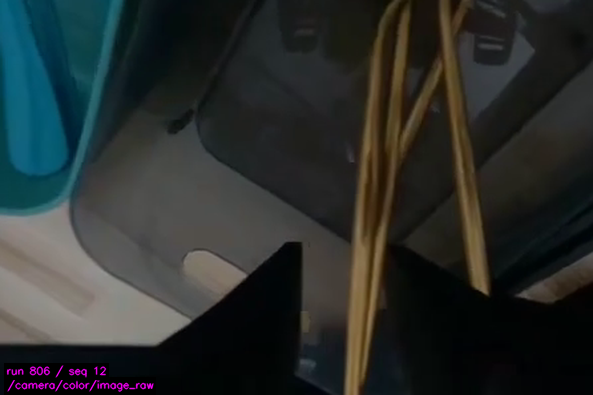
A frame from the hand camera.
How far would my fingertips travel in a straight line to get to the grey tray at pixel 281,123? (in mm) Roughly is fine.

110mm.

